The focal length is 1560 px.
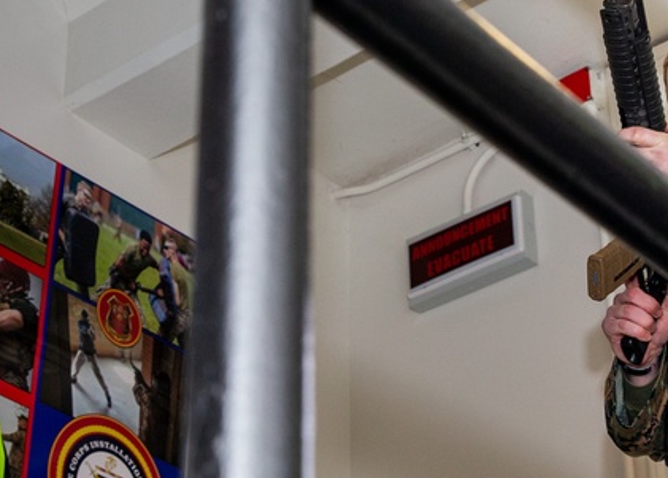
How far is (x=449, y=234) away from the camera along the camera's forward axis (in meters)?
3.88

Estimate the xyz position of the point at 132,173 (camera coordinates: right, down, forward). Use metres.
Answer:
(-0.48, -0.15, 3.73)

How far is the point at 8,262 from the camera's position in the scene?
3274mm

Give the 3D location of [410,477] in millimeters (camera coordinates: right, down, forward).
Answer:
(182, 570, 3716)

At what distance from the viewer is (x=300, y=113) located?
390mm

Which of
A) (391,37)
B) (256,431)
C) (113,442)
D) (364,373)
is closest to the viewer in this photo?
(256,431)

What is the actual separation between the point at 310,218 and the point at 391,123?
142 inches

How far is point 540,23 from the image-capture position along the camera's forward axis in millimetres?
3730

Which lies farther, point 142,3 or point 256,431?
point 142,3

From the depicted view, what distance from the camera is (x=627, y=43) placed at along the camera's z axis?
88.6 inches

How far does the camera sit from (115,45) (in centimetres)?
359

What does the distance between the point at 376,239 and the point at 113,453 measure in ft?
3.49

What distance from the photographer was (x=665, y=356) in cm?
195

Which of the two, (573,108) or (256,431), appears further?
(573,108)

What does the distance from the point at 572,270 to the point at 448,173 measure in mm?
554

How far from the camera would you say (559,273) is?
3631mm

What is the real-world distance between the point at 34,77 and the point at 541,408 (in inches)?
53.8

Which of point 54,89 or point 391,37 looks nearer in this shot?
point 391,37

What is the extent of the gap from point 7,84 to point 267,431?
322 centimetres

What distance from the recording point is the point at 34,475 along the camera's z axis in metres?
3.12

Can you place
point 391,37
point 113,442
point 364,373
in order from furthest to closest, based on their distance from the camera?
point 364,373, point 113,442, point 391,37

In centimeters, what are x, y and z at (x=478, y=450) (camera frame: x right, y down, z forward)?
(34, 49, 360)

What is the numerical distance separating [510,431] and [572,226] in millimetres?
504
